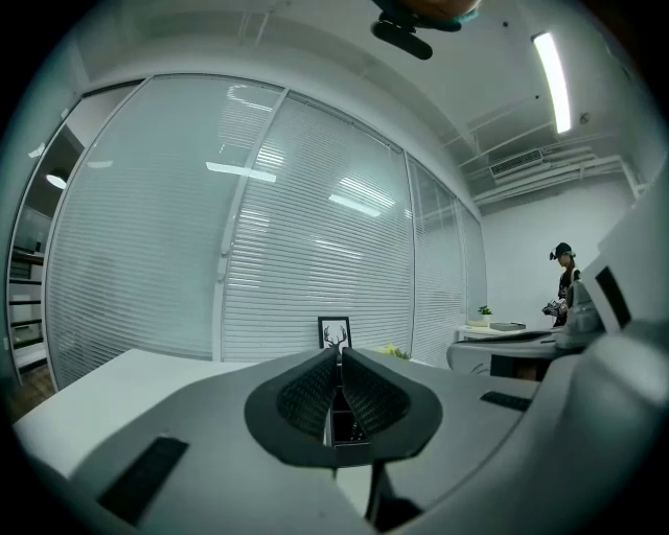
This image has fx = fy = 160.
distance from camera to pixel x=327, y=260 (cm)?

74.3 cm

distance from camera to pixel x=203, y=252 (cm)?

49.9 cm

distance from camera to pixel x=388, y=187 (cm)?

102.7 cm

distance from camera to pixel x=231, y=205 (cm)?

56.0 cm

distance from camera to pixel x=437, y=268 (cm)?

121.8 cm

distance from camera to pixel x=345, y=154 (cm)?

88.4 cm

